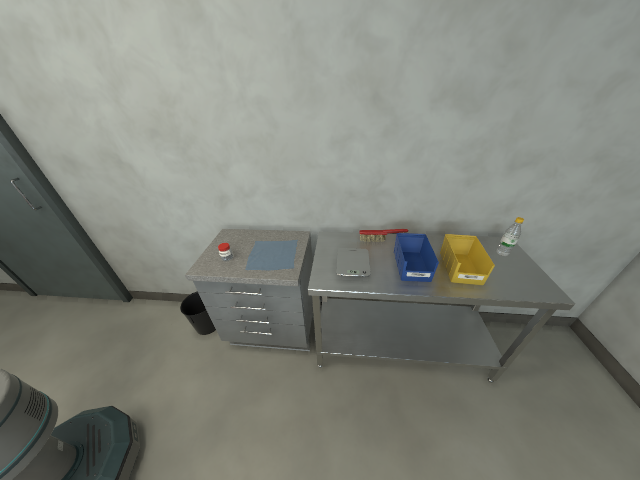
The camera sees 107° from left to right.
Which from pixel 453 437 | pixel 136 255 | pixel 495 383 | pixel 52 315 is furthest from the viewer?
pixel 52 315

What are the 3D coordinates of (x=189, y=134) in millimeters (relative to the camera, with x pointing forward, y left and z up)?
(1264, 698, 565)

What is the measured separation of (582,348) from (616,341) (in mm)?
204

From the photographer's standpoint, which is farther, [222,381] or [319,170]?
[222,381]

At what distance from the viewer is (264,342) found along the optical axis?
5.180 feet

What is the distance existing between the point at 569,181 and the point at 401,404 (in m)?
1.517

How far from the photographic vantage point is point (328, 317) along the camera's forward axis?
1.694 meters

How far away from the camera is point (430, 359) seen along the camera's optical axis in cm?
142.6

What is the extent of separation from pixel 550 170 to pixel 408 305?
3.704ft

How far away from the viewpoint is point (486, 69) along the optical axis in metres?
0.984

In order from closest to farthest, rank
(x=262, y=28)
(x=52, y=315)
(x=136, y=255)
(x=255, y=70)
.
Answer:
(x=262, y=28) < (x=255, y=70) < (x=136, y=255) < (x=52, y=315)

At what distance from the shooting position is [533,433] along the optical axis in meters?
1.281

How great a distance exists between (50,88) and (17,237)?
1.350 m

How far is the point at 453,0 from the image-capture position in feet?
2.885

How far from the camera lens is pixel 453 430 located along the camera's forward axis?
51.30 inches

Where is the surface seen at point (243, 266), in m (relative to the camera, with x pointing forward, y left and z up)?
(1.266, 0.410, -0.142)

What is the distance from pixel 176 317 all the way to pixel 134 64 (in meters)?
1.744

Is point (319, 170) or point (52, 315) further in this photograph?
point (52, 315)

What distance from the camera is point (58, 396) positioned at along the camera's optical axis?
151.0 centimetres

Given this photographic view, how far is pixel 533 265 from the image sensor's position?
1.200 meters

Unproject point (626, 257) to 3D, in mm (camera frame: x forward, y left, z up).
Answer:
(1419, -1841, -105)

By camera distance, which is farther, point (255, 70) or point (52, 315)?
point (52, 315)

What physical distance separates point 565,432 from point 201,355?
2235 millimetres
